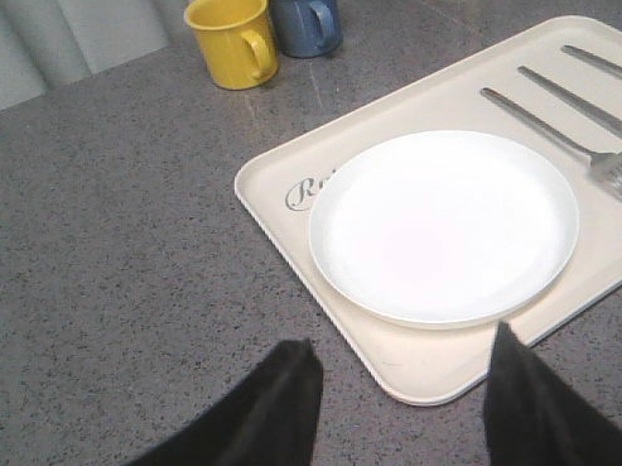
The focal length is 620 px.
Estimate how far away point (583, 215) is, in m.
0.434
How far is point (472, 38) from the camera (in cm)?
61.6
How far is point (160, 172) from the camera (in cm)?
52.0
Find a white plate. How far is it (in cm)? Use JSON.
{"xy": [440, 229], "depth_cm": 43.3}
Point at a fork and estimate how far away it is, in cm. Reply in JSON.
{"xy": [611, 168], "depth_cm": 45.2}
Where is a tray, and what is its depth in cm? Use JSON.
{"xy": [420, 365], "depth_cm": 36.4}
